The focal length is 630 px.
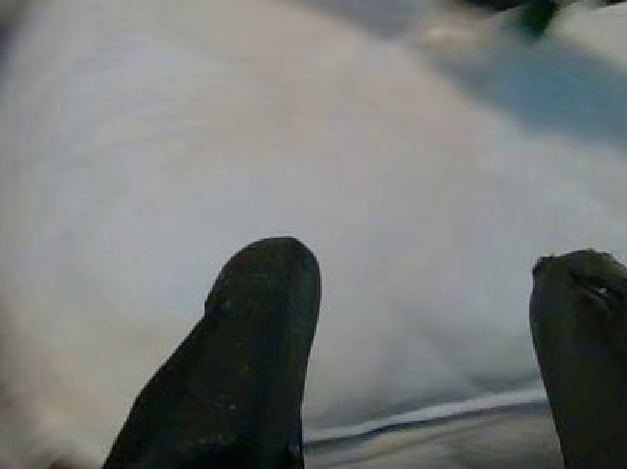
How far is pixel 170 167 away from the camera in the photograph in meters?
0.340

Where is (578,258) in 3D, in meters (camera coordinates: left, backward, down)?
(-0.039, -0.091, 0.004)

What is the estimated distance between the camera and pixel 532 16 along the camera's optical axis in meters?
0.284

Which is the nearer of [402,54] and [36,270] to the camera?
[36,270]

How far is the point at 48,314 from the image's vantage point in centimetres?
30.7

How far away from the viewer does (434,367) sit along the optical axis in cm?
30.7

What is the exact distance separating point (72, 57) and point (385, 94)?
0.628 ft

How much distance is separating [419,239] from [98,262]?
0.515 ft

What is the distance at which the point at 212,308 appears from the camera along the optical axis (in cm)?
8.1

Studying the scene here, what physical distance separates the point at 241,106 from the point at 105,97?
8.0 cm

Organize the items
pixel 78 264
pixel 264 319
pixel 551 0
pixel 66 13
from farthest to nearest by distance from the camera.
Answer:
pixel 66 13 → pixel 78 264 → pixel 551 0 → pixel 264 319

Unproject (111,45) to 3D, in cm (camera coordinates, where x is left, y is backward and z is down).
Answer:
(12.3, -39.4, -11.5)

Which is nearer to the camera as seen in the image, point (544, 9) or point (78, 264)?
point (544, 9)

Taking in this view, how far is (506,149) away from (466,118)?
2.8 cm

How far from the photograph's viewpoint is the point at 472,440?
34.6 cm

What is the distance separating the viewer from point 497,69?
350mm

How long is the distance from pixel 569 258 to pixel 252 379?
5.3 centimetres

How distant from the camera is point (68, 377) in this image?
294 mm

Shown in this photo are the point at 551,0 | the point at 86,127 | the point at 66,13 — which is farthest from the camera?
the point at 66,13

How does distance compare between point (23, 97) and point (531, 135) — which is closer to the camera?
point (531, 135)

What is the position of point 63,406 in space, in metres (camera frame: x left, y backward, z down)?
(0.110, -0.289, 0.076)

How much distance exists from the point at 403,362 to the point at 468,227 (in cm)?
7.5

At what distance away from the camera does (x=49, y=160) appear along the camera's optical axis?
353mm
